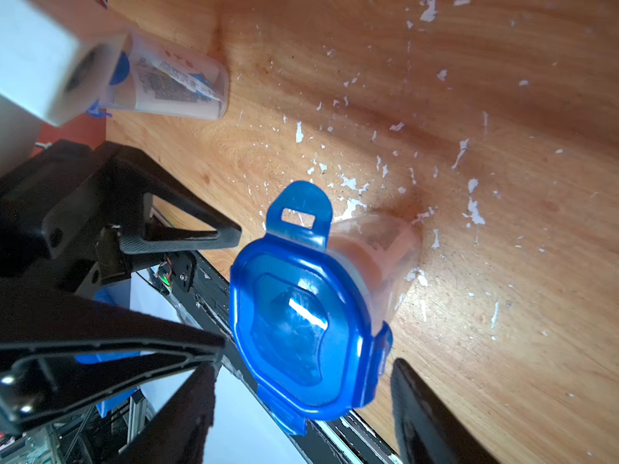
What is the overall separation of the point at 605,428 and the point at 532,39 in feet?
0.798

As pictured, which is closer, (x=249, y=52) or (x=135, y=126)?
(x=249, y=52)

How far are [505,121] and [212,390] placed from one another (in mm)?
225

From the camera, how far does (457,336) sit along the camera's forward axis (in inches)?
8.78

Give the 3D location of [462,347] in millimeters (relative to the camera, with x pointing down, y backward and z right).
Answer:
(90, -222, 127)

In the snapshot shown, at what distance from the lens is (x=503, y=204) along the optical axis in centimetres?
18.9

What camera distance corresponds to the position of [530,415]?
0.669 ft

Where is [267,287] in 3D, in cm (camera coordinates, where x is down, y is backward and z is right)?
(2.6, -13.5, -2.2)

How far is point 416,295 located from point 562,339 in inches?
3.78

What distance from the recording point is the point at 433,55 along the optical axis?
195 millimetres

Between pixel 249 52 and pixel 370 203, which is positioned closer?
pixel 370 203

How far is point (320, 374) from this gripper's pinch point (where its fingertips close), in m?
0.035

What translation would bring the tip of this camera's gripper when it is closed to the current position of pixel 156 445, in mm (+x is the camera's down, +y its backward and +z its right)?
(-2, 35, -34)

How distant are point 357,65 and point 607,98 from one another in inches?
6.46

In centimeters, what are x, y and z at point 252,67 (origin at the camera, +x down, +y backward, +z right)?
(-17.6, -29.2, -6.5)

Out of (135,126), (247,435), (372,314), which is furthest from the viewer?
(135,126)

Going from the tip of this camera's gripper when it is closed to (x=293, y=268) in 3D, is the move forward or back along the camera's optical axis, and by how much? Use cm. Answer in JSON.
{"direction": "forward", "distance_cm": 2.7}

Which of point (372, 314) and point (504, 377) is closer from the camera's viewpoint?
point (372, 314)

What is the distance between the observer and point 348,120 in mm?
241

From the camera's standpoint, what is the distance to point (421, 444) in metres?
0.076

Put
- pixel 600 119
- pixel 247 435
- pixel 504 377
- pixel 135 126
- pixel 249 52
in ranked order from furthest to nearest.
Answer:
pixel 135 126 > pixel 247 435 > pixel 249 52 > pixel 504 377 > pixel 600 119

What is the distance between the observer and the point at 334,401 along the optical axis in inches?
4.87

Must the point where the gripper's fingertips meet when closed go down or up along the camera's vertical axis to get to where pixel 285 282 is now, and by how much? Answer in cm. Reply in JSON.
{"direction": "up", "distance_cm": 2.6}

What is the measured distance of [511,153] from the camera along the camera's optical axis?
0.594 feet

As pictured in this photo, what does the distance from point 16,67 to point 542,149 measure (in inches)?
10.20

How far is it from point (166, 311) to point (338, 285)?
0.527m

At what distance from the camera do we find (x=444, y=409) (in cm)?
7.1
